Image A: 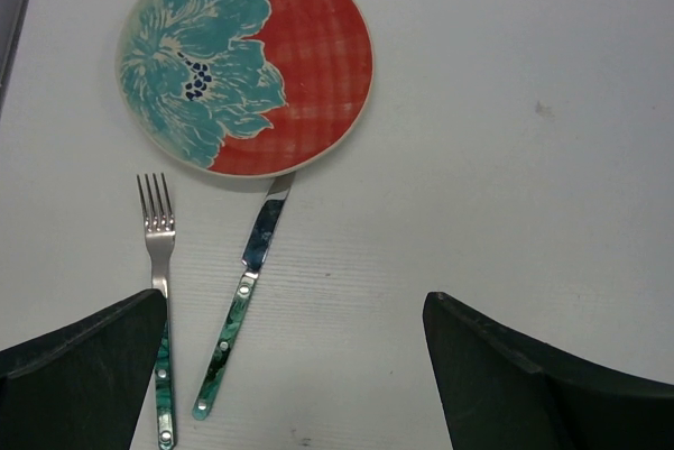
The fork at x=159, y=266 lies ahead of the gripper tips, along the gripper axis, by 0.131 m.
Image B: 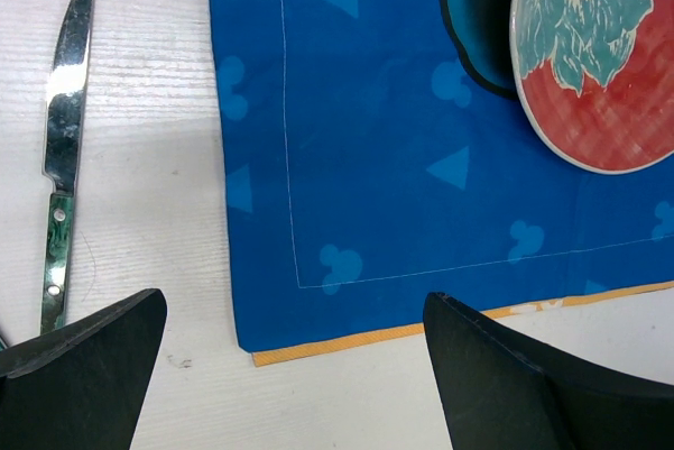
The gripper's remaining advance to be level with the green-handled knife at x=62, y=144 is 0.116 m.
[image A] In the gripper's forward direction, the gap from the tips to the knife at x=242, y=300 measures 0.107 m.
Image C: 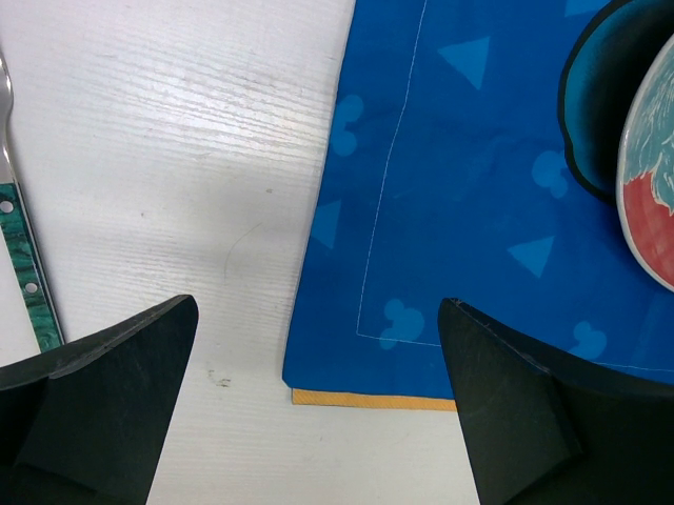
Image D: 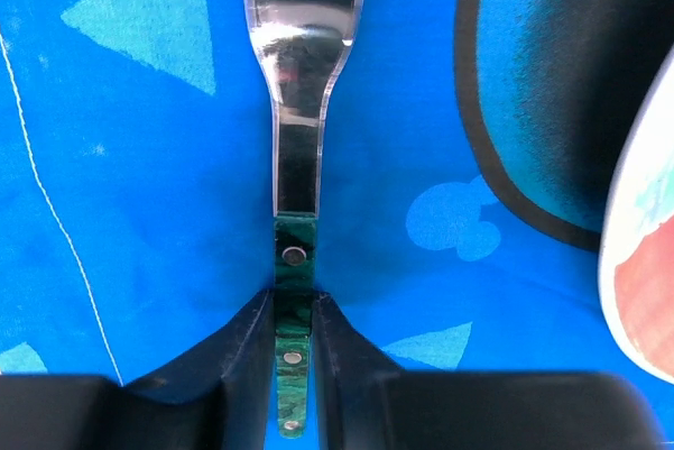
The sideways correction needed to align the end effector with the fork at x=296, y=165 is 0.002 m to the right.
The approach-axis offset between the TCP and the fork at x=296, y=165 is 0.006 m.
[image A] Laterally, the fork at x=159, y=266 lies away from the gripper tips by 0.117 m to the left.
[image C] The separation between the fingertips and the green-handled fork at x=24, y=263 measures 0.181 m.
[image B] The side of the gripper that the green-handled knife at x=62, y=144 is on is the left.
